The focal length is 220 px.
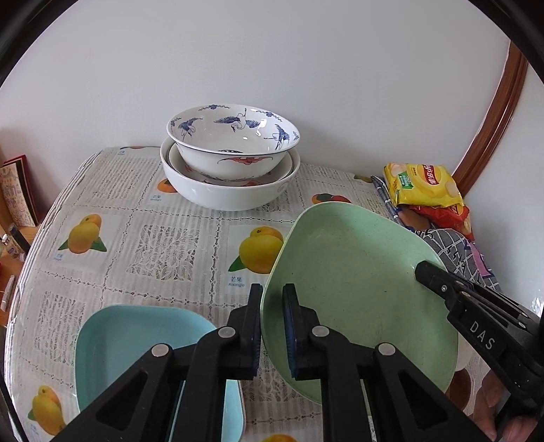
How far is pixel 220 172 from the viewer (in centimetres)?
23.7

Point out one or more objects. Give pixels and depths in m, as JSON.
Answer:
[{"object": "tablecloth", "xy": [152, 244], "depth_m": 0.229}, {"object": "light blue plate", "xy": [135, 350], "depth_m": 0.139}, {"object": "pale green plate", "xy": [359, 290], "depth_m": 0.147}]

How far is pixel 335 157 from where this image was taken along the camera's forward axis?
1.461 feet

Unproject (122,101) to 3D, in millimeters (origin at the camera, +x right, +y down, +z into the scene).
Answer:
(-282, -234, 289)

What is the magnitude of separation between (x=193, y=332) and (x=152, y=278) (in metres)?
0.08

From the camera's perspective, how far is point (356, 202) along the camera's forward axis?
383mm

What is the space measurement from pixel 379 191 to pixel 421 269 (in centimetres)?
32.7

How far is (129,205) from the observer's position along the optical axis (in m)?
0.26

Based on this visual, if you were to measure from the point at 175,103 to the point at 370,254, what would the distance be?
0.39 metres

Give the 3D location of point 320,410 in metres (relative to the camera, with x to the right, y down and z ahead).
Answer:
(0.048, 0.182, 0.145)

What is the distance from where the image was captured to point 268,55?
0.29 m

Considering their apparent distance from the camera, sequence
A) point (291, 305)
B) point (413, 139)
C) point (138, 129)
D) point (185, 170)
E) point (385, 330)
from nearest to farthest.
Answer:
1. point (291, 305)
2. point (385, 330)
3. point (185, 170)
4. point (138, 129)
5. point (413, 139)

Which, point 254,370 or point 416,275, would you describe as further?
point 416,275

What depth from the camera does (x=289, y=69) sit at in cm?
31.0

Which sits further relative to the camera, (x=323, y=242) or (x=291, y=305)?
(x=323, y=242)

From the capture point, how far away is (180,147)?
0.23m

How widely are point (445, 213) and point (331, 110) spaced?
33.8 cm

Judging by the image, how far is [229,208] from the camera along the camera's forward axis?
0.857ft
